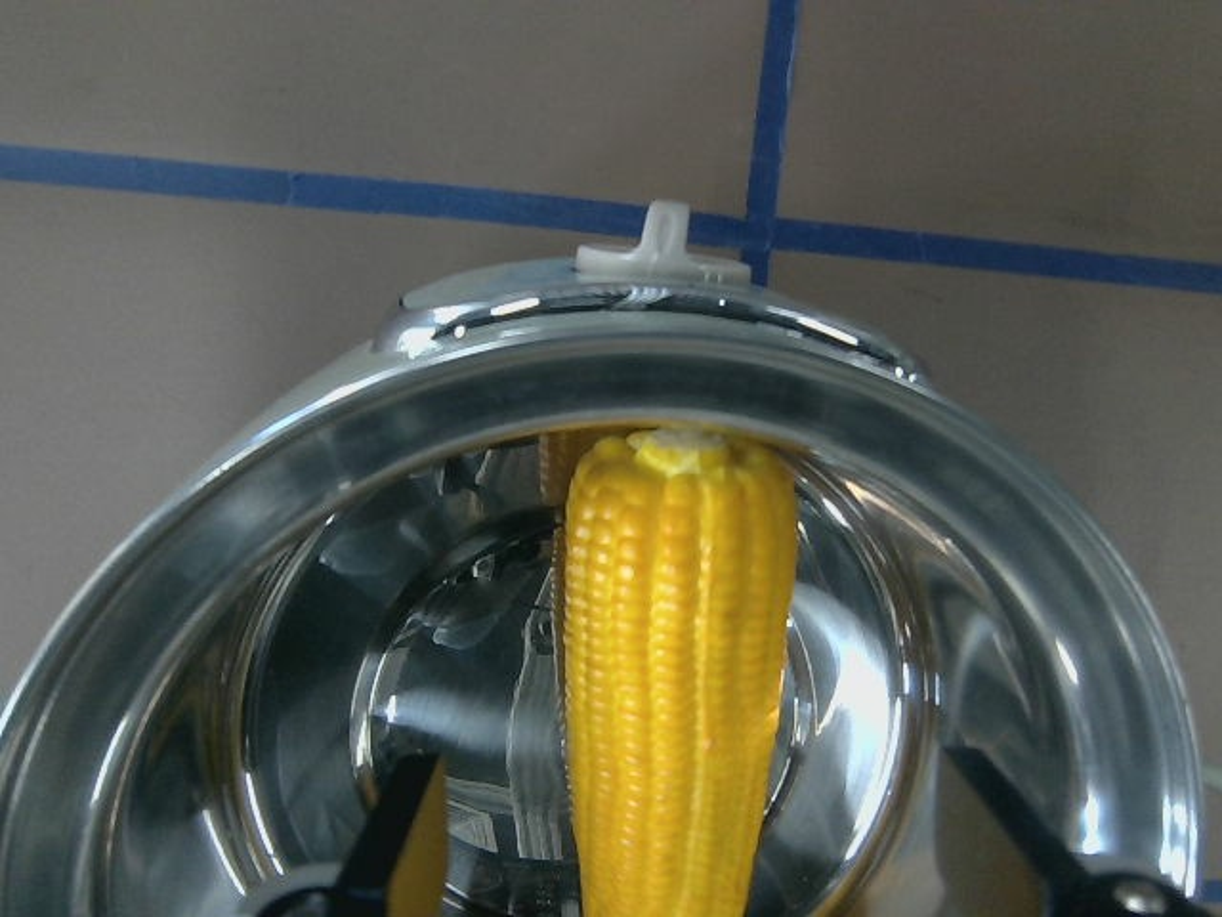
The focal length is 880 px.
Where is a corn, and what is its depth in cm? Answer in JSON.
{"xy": [680, 539], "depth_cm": 18.7}
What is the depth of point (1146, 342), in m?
0.304
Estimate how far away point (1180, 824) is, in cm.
18.3
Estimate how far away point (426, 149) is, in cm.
26.4
